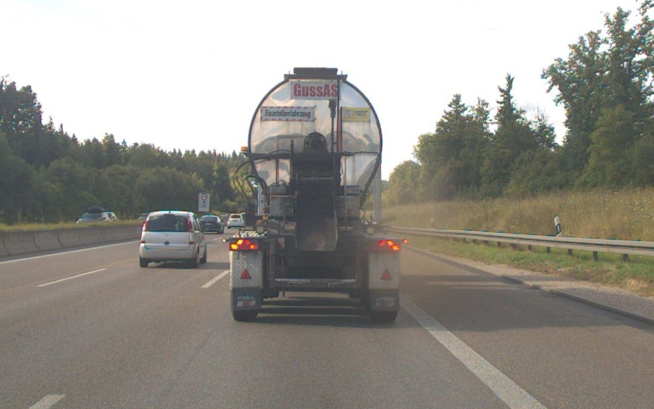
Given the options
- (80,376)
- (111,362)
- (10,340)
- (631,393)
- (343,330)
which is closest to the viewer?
(631,393)

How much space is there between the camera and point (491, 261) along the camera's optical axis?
2986 cm

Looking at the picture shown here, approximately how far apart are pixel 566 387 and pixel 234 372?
124 inches

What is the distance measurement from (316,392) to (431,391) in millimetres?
1007

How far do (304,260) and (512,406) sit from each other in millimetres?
5703

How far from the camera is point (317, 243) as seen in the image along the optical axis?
12.4 meters

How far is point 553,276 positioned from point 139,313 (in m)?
12.6

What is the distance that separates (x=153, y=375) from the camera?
335 inches

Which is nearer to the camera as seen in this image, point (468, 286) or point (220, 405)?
point (220, 405)

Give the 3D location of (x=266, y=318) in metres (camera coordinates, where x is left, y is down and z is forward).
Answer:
(0.91, 1.61, 13.44)

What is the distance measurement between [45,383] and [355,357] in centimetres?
330

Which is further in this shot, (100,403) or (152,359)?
(152,359)

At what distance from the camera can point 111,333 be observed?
11.5 m

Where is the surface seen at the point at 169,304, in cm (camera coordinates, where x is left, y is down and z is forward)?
(270, 162, 1543)

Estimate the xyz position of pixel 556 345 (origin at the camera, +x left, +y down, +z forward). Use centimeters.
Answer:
(-274, 160, 1083)

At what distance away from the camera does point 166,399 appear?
7.54 meters

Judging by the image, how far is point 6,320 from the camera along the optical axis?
12951 mm

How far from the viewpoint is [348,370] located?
8806 millimetres

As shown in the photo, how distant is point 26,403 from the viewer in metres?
7.36

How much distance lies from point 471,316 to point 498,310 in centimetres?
107

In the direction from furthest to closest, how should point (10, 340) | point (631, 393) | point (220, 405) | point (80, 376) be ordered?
point (10, 340), point (80, 376), point (631, 393), point (220, 405)

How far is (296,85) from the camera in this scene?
1327 cm

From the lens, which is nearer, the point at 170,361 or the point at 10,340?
the point at 170,361
